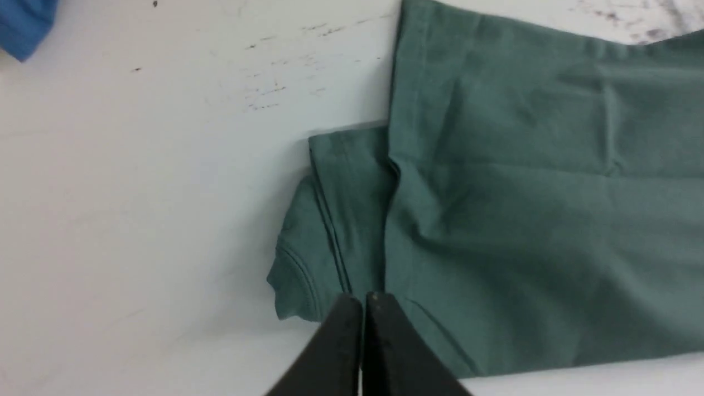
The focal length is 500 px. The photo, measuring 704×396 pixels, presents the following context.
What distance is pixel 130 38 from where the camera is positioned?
0.35 metres

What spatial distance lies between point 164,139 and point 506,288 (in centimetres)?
25.7

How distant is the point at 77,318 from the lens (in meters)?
0.35

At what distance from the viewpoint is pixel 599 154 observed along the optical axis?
1.112 ft

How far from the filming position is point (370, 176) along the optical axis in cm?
34.3

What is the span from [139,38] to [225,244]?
6.08 inches

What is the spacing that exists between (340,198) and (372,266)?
0.05m

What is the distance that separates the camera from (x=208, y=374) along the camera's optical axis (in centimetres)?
35.3

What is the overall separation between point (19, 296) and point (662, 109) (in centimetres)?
45.1

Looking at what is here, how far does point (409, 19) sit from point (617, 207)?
19.1 centimetres

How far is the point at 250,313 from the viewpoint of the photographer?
1.169ft

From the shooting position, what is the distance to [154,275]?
0.35 m

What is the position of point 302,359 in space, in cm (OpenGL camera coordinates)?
(-0.8, -2.7, -8.5)

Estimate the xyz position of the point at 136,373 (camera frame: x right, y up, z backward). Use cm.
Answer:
(-14.9, -12.1, -34.9)

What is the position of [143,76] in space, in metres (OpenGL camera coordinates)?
(-0.144, 0.084, -0.353)

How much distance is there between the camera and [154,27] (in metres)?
0.35

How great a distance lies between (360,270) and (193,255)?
0.387 ft

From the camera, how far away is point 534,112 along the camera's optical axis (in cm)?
35.2
